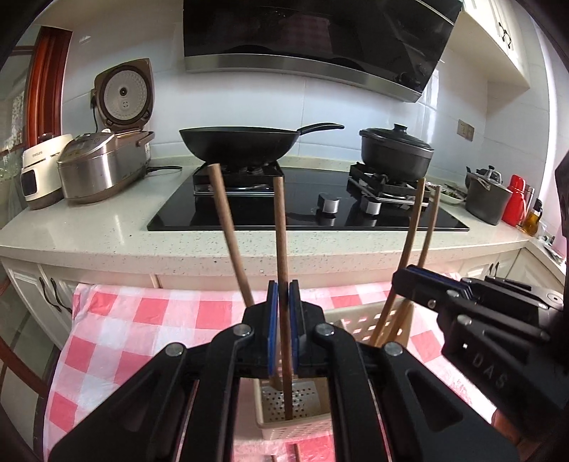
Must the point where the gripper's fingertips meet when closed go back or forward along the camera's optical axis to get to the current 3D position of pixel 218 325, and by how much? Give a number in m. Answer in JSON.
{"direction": "forward", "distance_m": 0.174}

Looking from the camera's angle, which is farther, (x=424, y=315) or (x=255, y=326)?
(x=424, y=315)

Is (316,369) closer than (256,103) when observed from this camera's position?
Yes

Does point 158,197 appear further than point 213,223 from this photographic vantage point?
Yes

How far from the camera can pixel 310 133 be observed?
2.640 ft

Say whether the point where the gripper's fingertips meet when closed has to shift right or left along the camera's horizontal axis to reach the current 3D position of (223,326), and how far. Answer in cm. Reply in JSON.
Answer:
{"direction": "left", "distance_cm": 9.1}

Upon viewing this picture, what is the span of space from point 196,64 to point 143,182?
1.435 feet

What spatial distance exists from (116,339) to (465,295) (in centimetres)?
41.0

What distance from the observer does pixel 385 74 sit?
1.933 ft

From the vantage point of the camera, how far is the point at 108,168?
1.399 feet

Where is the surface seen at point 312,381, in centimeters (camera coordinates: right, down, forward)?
(3.6, 18.6, 23.1)

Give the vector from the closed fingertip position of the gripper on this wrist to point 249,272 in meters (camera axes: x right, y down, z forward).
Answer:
(-0.051, 0.023, 0.194)

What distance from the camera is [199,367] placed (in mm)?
65

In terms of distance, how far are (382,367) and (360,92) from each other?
95.9 centimetres

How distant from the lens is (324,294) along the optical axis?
14.94 inches

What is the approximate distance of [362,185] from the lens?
0.628 meters

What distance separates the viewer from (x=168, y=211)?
1.313ft

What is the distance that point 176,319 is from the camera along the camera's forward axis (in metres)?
0.301

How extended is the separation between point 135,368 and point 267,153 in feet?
1.572

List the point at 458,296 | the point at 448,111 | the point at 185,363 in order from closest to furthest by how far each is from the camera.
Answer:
the point at 185,363
the point at 458,296
the point at 448,111

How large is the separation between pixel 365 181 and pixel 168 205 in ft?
1.747

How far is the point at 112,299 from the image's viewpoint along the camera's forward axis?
30.2 cm

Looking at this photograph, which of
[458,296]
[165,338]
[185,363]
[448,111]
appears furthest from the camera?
[448,111]

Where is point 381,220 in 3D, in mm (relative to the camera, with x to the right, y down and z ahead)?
(216, -31, 453)

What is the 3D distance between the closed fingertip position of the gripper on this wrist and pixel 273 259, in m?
0.188

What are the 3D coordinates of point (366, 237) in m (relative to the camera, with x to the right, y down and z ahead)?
(0.152, 0.006, 0.387)

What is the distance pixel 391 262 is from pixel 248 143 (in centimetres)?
36.1
